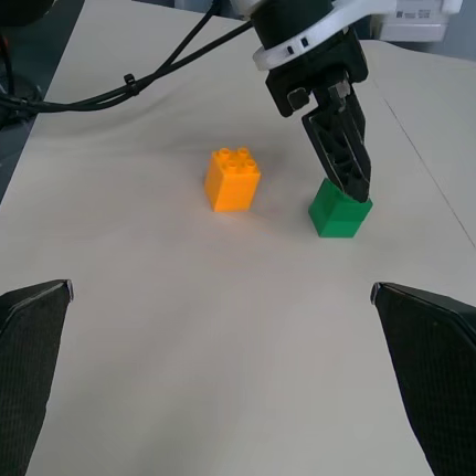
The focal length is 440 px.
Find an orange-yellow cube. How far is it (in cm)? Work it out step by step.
Position in the image: (232, 180)
Edge pixels: (232, 149), (232, 211)
Apparent span = 211 − 149 = 62 px
Actual span ≈ 4.9 cm
Depth = focal length × actual span / apparent span = 440 × 4.9 / 62 = 34.8 cm
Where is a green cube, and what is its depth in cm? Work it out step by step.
Position in the image: (339, 211)
Edge pixels: (313, 201), (360, 225)
Apparent span = √((360 − 313)² + (225 − 201)²) = 53 px
Actual span ≈ 4.2 cm
Depth = focal length × actual span / apparent span = 440 × 4.2 / 53 = 34.9 cm
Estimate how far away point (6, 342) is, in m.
0.067
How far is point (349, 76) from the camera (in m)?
0.271
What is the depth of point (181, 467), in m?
0.216
